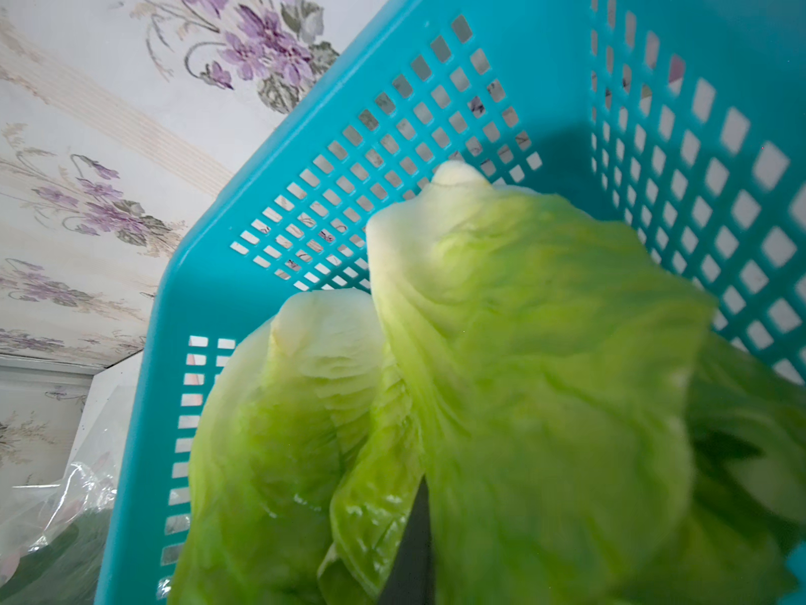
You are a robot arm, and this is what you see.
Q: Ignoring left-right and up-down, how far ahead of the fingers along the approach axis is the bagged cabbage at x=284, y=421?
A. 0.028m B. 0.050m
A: A
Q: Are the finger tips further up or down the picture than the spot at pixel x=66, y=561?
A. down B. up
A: B
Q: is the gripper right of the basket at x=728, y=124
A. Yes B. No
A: B
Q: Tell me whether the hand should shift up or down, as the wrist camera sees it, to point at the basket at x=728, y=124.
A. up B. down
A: A
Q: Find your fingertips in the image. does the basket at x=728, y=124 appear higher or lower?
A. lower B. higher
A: B
